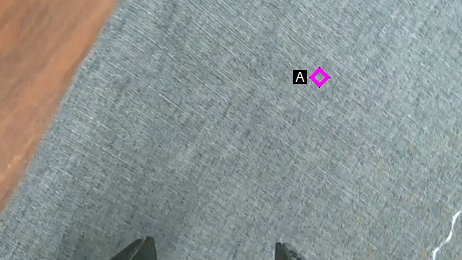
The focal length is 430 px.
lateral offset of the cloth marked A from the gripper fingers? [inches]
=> 2.0 inches right
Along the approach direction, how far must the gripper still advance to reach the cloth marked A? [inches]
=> Roughly 4.3 inches
